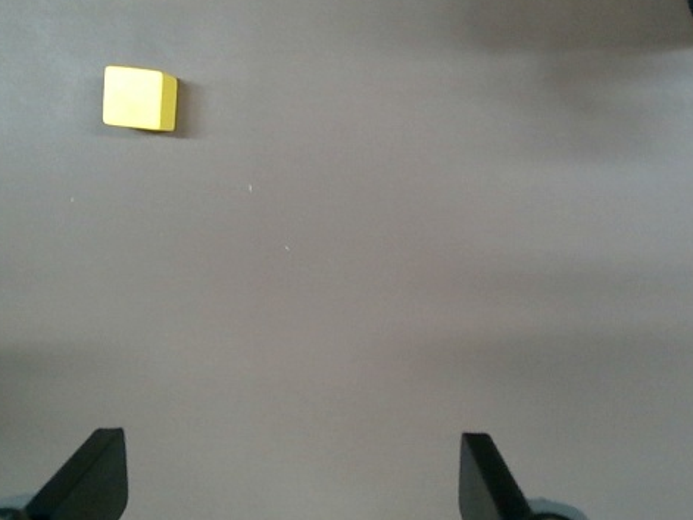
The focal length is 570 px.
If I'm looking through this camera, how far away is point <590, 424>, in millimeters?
603
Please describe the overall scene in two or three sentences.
A small yellow block rests on a plain grey surface, towards the upper left of the view. Two dark gripper fingers extend into the picture from the bottom edge, and soft shadows fall across the otherwise mostly empty surface.
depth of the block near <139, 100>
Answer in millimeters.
475
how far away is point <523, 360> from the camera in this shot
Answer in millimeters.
587
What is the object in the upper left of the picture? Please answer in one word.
Block
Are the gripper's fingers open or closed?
Open, with nothing between them.
